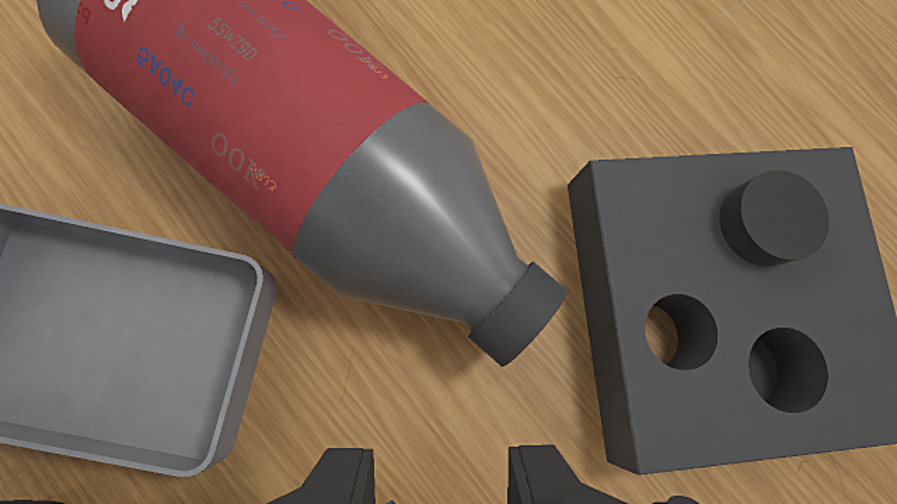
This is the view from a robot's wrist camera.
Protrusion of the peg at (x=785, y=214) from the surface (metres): 0.012 meters
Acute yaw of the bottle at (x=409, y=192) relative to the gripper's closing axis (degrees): 41 deg
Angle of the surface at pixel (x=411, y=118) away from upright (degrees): 59 deg
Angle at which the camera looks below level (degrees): 77 deg
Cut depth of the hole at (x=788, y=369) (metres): 0.024 meters
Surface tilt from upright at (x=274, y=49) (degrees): 82 deg
